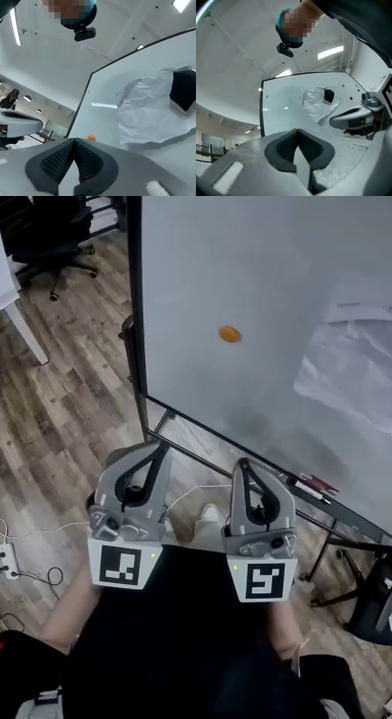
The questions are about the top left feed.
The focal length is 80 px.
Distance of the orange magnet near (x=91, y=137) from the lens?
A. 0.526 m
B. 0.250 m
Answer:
B. 0.250 m
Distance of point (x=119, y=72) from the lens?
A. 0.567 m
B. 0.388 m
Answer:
B. 0.388 m
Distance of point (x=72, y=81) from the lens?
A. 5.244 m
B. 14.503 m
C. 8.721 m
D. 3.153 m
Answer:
D. 3.153 m
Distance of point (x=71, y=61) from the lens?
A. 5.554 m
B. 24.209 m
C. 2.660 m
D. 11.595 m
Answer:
C. 2.660 m
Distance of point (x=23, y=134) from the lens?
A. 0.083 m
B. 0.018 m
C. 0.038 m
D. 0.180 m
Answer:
A. 0.083 m
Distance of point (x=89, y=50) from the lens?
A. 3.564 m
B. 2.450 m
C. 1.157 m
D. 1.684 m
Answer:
D. 1.684 m
